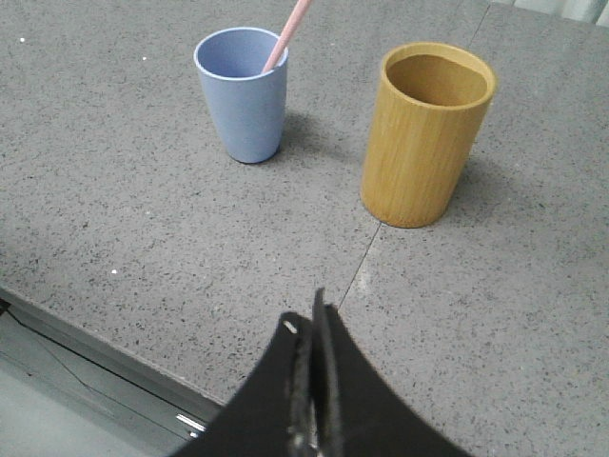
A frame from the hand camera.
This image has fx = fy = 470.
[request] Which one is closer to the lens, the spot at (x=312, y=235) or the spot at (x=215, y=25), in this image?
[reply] The spot at (x=312, y=235).
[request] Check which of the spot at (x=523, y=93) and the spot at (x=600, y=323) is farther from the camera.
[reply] The spot at (x=523, y=93).
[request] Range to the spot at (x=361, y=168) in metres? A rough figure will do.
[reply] 0.46 m.
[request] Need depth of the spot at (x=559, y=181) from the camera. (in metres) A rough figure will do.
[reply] 0.45 m.
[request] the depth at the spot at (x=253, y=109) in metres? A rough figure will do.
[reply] 0.40 m.
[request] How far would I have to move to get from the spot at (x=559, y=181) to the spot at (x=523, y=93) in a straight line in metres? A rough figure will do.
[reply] 0.14 m.
